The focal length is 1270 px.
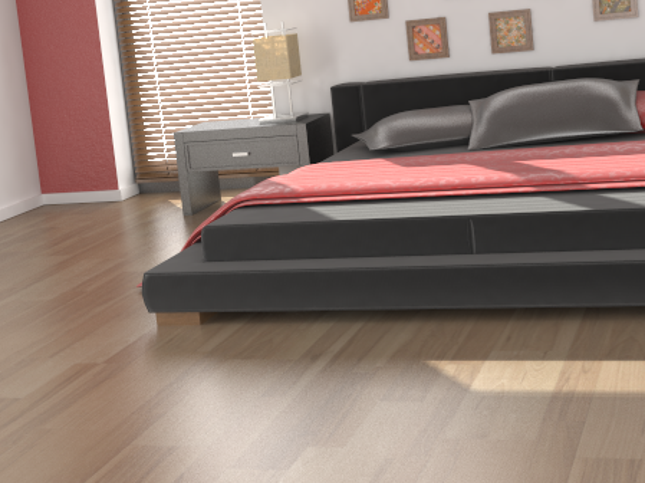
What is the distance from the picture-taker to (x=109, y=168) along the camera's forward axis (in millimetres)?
7077

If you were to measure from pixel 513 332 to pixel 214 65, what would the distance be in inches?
139

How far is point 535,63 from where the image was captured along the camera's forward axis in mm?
6158

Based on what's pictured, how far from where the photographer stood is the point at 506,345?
12.2 ft

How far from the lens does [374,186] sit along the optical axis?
178 inches

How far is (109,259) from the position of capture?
5.50 meters

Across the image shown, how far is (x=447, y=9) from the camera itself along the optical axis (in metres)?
6.22

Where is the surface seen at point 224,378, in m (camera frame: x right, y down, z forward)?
(-0.28, 0.39, 3.66)

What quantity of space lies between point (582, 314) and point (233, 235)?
1166 mm

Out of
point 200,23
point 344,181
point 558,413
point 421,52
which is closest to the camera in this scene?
point 558,413

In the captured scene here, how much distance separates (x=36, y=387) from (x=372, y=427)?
3.71 feet

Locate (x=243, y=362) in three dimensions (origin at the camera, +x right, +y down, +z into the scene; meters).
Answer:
(-0.24, 0.36, 3.80)

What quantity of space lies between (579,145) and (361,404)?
2.00m

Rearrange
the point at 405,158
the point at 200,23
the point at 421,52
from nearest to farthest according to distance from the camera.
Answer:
the point at 405,158
the point at 421,52
the point at 200,23

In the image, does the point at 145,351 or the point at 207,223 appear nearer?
the point at 145,351

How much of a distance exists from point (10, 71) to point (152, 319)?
10.0ft

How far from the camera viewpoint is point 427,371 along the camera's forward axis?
11.7 feet

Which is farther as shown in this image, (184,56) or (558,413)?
(184,56)

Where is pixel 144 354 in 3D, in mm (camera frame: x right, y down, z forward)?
(-557, 351, 3989)

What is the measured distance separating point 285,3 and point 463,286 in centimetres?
292

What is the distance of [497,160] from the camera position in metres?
4.91

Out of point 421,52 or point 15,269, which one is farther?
point 421,52

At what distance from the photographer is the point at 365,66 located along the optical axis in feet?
21.0
